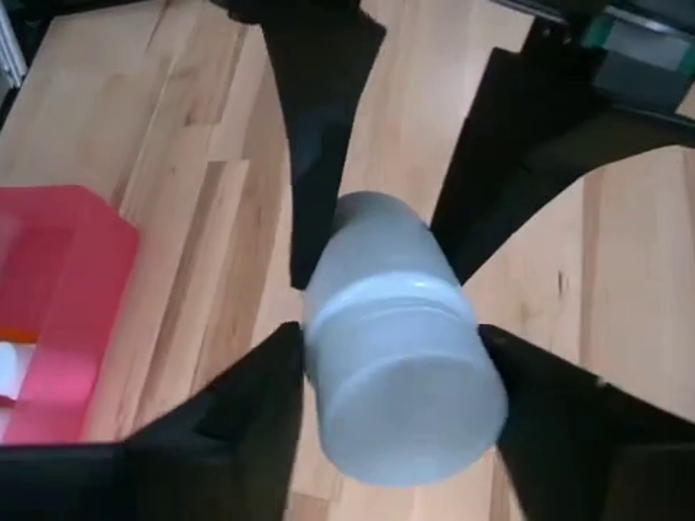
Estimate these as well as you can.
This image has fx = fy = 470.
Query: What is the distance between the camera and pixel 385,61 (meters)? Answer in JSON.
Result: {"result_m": 0.407}
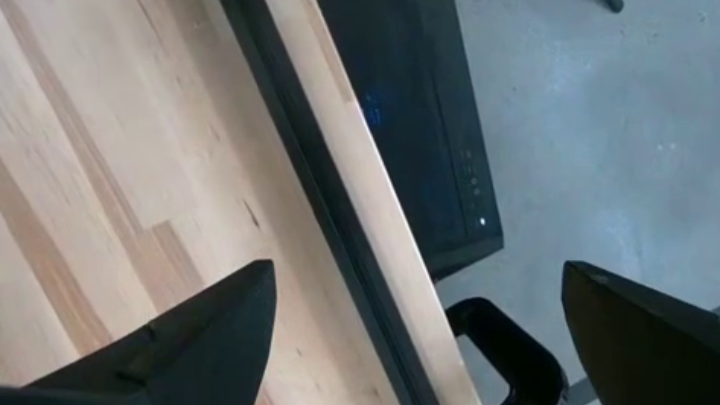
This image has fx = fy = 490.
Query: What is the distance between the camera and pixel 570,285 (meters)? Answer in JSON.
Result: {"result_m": 0.102}
